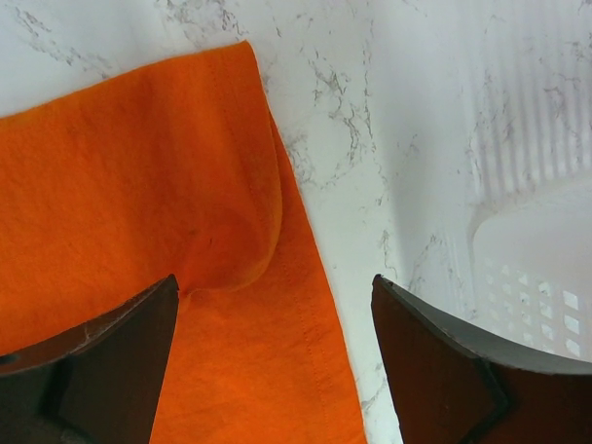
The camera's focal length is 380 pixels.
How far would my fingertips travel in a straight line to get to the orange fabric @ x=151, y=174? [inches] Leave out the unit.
3.0
